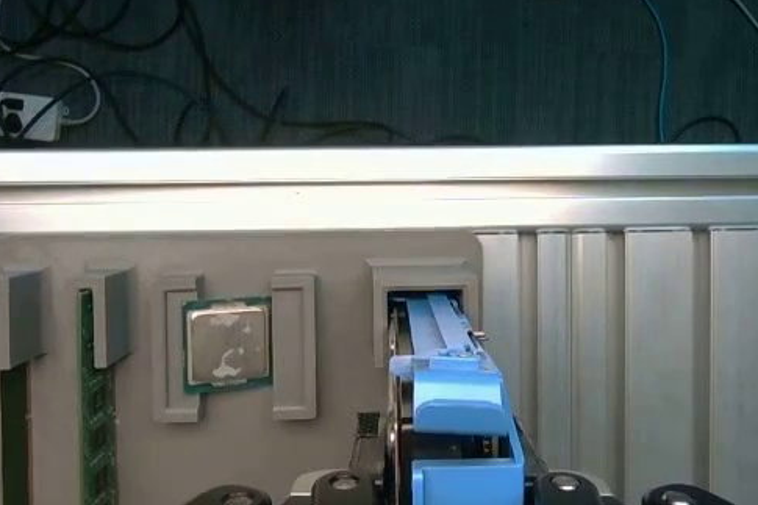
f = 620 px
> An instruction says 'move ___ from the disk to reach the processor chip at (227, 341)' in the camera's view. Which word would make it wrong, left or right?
Right.
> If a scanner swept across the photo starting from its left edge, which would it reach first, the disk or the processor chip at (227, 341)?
The processor chip.
